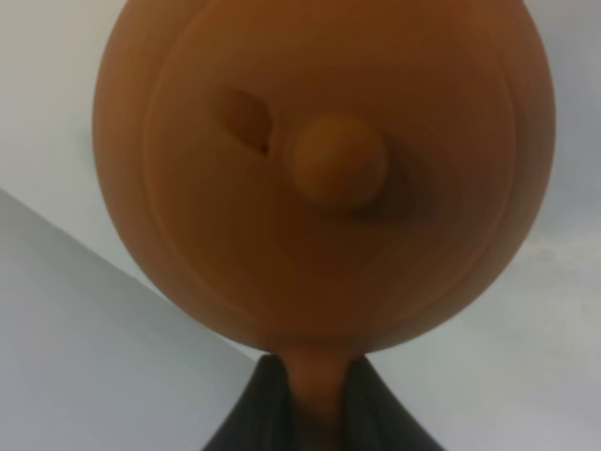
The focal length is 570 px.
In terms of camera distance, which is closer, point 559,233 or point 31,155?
point 559,233

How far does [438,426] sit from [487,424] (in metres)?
0.028

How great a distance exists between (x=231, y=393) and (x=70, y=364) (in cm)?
9.9

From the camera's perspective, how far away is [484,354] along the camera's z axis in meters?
0.270

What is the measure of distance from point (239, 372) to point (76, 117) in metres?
0.190

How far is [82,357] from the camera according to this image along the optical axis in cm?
33.8

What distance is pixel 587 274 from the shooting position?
8.71 inches

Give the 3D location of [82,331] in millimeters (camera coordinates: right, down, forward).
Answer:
(-132, 60, 339)

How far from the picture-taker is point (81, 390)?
1.122ft

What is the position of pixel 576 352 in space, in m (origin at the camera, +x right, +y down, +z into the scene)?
(0.119, 0.054, 0.254)

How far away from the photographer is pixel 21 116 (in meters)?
0.269

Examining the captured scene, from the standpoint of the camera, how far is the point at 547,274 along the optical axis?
227 millimetres

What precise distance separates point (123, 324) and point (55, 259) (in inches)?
2.14

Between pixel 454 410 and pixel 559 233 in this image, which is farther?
pixel 454 410

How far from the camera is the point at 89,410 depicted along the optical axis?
346 millimetres

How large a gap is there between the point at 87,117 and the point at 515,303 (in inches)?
8.00

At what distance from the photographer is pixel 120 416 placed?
35.2 centimetres

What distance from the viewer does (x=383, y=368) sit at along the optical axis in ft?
1.004

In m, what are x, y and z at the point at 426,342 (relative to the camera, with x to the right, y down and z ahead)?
(0.059, 0.055, 0.277)

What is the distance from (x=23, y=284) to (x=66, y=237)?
36 mm
